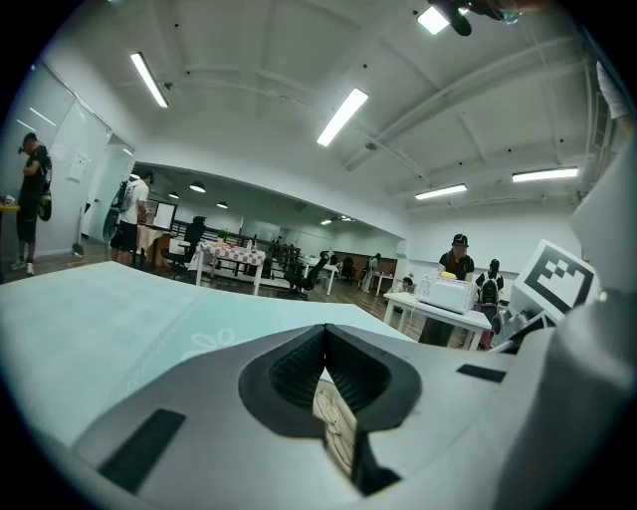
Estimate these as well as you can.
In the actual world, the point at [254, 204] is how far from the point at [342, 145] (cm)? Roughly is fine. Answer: approx. 327 cm
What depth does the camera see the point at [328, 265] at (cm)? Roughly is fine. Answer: approx. 366 cm
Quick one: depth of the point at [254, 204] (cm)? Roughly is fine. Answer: approx. 461 cm
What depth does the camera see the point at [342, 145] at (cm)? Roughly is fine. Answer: approx. 298 cm
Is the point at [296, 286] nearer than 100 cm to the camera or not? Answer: no
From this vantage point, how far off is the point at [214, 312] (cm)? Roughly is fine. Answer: approx. 36 cm
